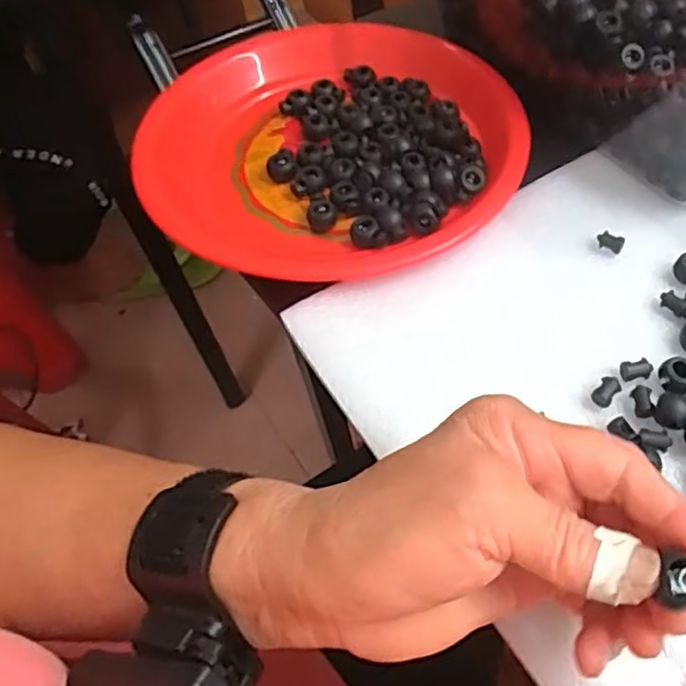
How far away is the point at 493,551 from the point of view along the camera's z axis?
204 millimetres

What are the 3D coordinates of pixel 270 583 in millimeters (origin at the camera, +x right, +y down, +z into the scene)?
(-21, 77, 231)

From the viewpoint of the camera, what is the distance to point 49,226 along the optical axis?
1.03 meters

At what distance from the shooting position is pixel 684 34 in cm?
33.3

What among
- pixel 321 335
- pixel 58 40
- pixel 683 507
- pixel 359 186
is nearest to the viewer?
pixel 683 507

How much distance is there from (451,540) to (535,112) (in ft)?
1.09

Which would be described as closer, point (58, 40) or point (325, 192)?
point (325, 192)

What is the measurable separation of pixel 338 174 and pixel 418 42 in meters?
0.13

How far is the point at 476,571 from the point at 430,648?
1.75 inches

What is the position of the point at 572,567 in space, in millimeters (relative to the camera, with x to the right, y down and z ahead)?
(72, 69, 203)

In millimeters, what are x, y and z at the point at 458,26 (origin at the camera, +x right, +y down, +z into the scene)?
(87, -235, 478)

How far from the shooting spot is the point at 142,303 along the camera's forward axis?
1.32 m

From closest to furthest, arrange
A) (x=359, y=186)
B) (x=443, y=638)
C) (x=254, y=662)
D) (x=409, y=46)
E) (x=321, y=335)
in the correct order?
(x=443, y=638) → (x=254, y=662) → (x=321, y=335) → (x=359, y=186) → (x=409, y=46)

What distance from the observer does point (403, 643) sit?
0.748ft

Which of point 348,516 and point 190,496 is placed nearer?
point 348,516

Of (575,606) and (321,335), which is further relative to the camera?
(321,335)

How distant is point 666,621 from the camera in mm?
200

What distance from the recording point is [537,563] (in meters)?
0.20

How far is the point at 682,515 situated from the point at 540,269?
179 mm

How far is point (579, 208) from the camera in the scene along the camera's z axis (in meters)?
0.37

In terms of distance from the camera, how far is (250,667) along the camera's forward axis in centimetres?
25.8

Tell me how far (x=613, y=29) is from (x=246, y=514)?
30.3 centimetres

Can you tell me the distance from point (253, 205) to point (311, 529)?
24.2cm
